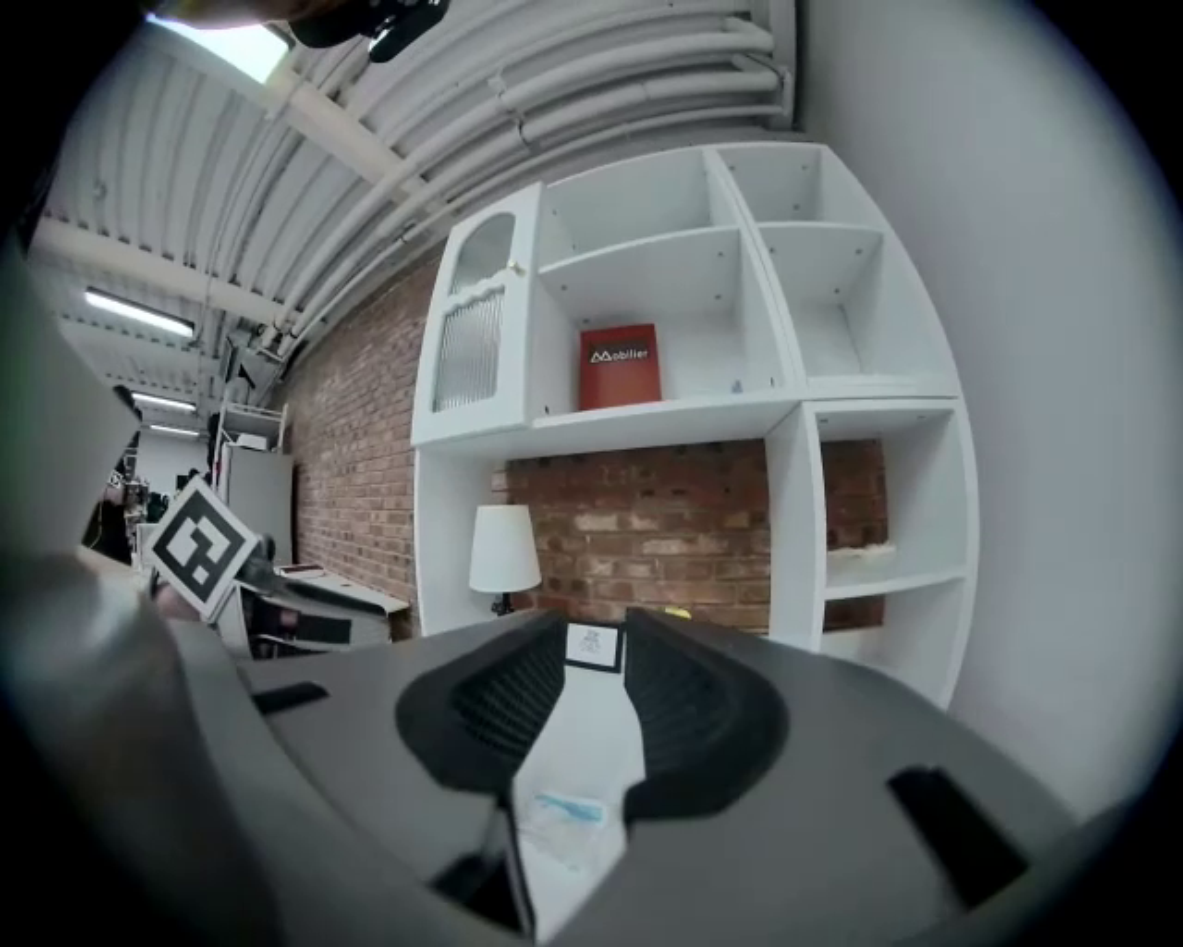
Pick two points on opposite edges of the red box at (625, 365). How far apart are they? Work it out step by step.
Real size ≈ 16.4 cm
Opposite edges: (581, 371), (656, 362)
Size in pixels = √((656 - 581)² + (371 - 362)²) = 76 px
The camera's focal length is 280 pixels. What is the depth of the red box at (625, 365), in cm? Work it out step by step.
Depth = focal length × real size / size in pixels = 280 × 16.4 / 76 = 60.4 cm
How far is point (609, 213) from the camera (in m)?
0.587
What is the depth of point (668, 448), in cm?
67.0
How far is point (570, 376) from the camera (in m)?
0.594
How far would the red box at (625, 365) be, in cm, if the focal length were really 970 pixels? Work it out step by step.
Depth = focal length × real size / size in pixels = 970 × 16.4 / 76 = 209.3 cm
